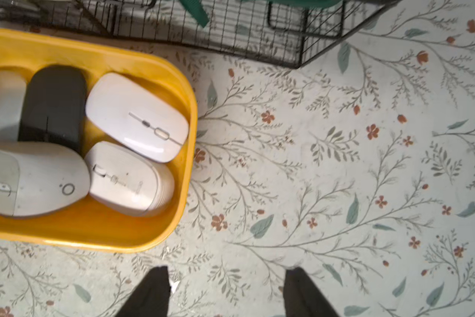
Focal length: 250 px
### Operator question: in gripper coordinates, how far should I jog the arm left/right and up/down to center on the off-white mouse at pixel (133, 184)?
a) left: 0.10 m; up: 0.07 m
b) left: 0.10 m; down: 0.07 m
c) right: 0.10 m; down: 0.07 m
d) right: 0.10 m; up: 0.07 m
b)

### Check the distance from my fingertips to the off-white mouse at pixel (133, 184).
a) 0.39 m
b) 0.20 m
b)

